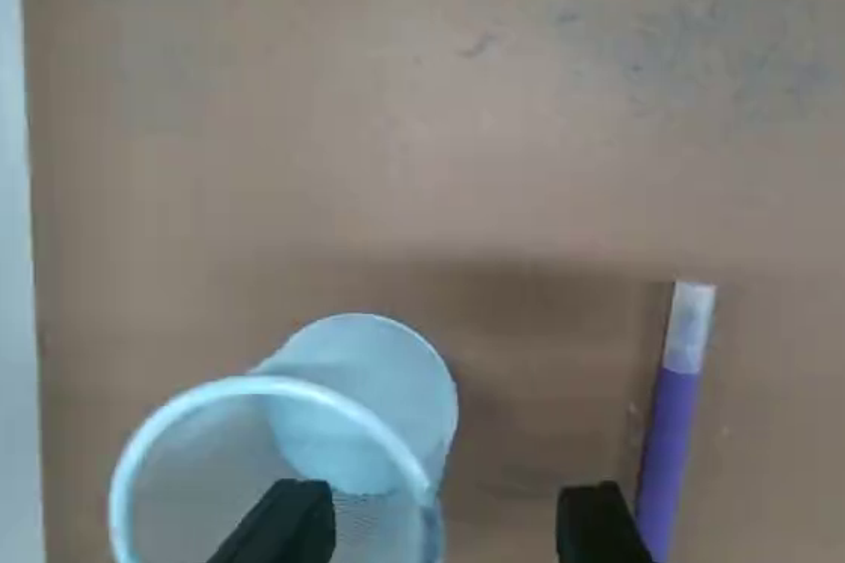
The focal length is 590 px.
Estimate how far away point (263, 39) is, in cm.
22.0
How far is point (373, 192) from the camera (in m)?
0.231
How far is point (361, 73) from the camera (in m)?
0.222
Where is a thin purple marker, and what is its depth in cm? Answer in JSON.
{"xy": [691, 305], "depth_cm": 23.1}
